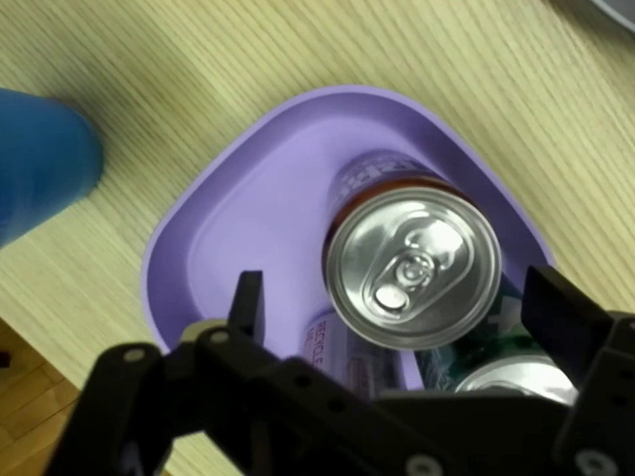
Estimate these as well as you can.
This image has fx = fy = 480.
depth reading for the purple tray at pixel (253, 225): 26 cm.
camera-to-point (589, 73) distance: 23 cm.
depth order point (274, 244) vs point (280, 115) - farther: Point (274, 244).
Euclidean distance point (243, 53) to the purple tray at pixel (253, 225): 9 cm.
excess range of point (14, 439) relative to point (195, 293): 95 cm.
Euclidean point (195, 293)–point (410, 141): 14 cm.
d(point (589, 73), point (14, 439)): 146 cm.
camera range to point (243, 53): 24 cm.
